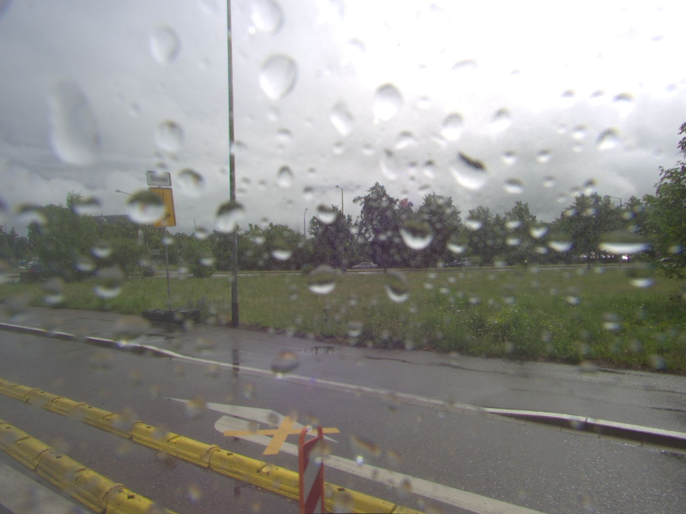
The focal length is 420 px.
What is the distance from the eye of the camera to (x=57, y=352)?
7320mm

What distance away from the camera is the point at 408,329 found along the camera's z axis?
323 inches

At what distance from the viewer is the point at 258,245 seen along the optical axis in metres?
72.7

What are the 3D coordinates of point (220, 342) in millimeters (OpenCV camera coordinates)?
(-2312, 1550, 8000)

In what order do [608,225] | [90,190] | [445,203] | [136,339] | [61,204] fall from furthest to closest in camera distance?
[445,203] > [608,225] > [61,204] > [90,190] > [136,339]

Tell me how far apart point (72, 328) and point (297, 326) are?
5083 millimetres

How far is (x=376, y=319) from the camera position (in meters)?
9.74

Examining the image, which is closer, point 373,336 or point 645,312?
point 373,336

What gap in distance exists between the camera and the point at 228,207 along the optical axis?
1067 cm

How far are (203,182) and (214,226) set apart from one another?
3.51 ft

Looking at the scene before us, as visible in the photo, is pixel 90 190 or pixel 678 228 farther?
pixel 678 228

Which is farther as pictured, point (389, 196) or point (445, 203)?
point (445, 203)

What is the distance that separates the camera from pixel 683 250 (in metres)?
11.7

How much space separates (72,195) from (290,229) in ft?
154

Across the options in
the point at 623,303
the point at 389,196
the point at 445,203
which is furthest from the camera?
the point at 445,203

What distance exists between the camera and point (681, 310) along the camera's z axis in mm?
9670

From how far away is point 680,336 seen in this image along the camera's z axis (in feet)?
20.8

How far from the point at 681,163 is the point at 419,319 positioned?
7798mm

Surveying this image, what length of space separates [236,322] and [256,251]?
66.7 metres

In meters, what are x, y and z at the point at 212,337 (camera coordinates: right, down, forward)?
(-2.56, 1.53, 8.32)

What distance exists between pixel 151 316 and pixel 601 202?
59296mm

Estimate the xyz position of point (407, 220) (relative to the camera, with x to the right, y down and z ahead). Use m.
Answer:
(7.37, -3.97, 47.91)

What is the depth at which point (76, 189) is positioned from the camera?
30.1 m
